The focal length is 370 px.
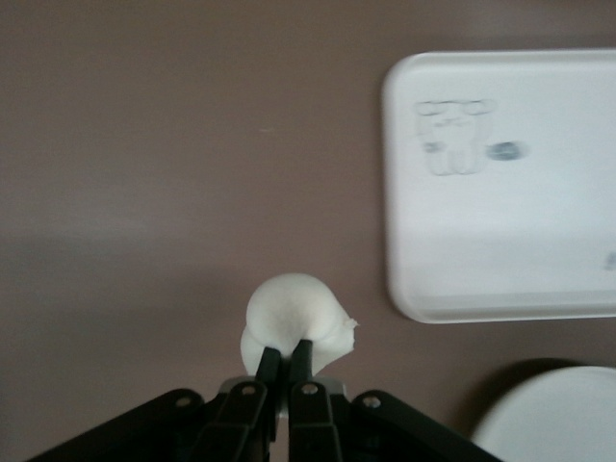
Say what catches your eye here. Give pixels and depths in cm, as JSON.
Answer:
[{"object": "small white bun", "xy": [295, 317], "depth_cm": 16.1}]

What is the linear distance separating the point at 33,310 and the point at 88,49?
22.0cm

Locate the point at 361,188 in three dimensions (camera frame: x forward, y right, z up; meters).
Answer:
(0.311, 0.042, 0.039)

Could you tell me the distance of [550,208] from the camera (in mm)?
311

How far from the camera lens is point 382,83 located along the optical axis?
1.022 feet

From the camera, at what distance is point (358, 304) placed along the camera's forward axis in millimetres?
311

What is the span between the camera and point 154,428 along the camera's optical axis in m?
0.099

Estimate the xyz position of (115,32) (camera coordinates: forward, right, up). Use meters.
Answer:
(0.306, -0.162, 0.168)

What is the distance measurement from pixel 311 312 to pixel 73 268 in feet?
0.797

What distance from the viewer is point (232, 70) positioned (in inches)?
12.16

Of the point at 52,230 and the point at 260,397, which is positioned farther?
the point at 52,230

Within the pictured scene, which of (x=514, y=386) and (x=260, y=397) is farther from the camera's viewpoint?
(x=514, y=386)

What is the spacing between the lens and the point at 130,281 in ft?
1.006

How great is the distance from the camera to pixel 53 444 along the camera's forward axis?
306 mm

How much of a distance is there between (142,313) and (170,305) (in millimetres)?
24

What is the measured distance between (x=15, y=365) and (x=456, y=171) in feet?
1.304

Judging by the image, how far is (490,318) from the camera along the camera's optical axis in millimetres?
310
